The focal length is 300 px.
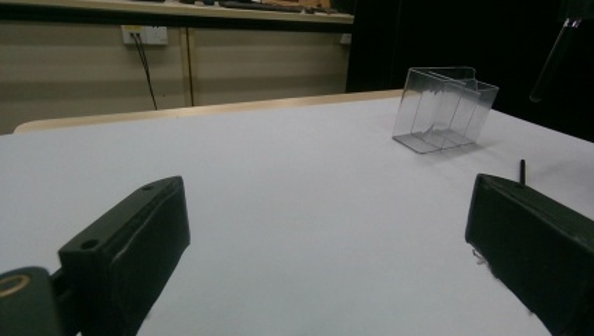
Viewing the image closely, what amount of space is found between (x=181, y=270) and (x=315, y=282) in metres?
0.092

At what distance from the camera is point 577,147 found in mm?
471

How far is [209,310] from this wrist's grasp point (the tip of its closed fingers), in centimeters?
12.5

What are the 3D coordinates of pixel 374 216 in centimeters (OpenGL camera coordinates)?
(7.2, -4.5, -27.9)

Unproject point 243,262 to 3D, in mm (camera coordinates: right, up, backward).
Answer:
(-38, -68, -218)

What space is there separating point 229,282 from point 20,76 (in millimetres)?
1388

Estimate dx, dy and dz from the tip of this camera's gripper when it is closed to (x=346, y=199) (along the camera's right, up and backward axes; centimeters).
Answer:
(3.9, -2.5, -18.6)

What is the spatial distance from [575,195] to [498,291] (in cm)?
22.3

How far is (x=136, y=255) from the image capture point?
65 millimetres

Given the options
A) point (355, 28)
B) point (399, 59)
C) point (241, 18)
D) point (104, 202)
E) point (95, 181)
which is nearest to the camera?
point (104, 202)

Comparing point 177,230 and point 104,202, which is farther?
point 104,202

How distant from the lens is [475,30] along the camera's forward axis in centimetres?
108.7

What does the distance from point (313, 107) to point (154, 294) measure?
0.475 metres

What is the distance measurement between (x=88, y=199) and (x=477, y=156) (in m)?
0.453

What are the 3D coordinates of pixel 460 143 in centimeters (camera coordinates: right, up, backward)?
(23.3, 3.4, -42.8)

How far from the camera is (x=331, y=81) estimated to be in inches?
74.62

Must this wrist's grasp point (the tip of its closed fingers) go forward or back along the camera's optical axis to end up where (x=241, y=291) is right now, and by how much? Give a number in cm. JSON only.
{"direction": "forward", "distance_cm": 8.4}

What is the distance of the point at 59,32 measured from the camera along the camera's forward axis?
1.108 m

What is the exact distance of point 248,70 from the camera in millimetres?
1589

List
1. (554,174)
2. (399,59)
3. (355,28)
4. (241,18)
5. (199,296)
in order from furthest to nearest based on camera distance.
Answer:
1. (399,59)
2. (355,28)
3. (241,18)
4. (554,174)
5. (199,296)

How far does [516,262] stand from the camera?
0.069m

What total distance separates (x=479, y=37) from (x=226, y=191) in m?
1.172

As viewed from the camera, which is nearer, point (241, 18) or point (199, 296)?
point (199, 296)

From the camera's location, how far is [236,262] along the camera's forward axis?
0.714 feet

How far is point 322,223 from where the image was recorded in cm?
26.3

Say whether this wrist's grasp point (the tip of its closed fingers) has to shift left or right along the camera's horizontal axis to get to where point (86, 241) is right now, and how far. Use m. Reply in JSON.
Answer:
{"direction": "left", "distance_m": 0.051}

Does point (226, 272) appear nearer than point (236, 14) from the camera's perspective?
Yes
